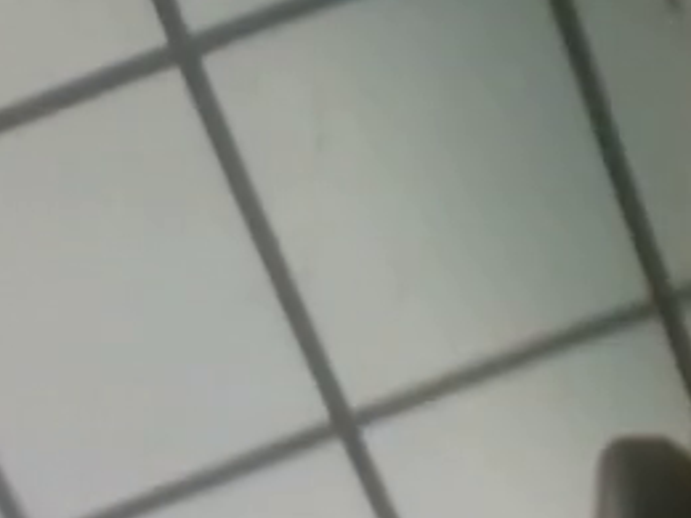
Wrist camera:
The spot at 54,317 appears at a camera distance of 19 centimetres.
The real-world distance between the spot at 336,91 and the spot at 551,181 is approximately 3 centimetres.
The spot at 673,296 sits 19 centimetres from the camera.
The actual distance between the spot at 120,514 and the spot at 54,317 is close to 3 centimetres.
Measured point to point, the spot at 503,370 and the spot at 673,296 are 2 centimetres apart.
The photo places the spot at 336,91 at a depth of 18 centimetres.
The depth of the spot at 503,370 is 19 centimetres.
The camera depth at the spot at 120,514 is 20 centimetres.
